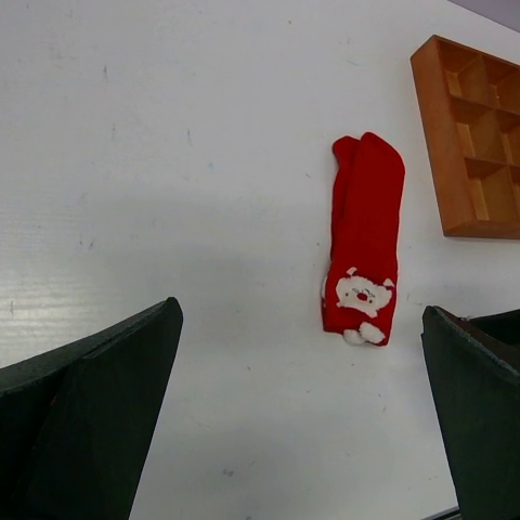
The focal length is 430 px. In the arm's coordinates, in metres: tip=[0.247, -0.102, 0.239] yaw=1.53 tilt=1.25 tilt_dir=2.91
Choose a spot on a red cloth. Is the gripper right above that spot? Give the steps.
Red cloth: at (358, 293)
Where the gripper would land: (170, 362)
Error right in the image ~ 0.173 m
Error up in the image ~ 0.078 m
Image right, in the arm's axes = (cos(yaw), sin(yaw)) = (cos(1.53), sin(1.53)) = (0.041, 0.999)
Image up, in the arm's axes = (-sin(yaw), cos(yaw)) = (-0.999, 0.041)
Move = error right * image right + error up * image up = 0.173 * (0.041, 0.999) + 0.078 * (-0.999, 0.041) = (-0.071, 0.176) m
New position = tip + move = (0.247, -0.102) + (-0.071, 0.176) = (0.176, 0.074) m
Distance to move = sqrt((-0.071)**2 + 0.176**2) = 0.190 m
Lined up (within 0.02 m)? 0.190 >= 0.02, so no
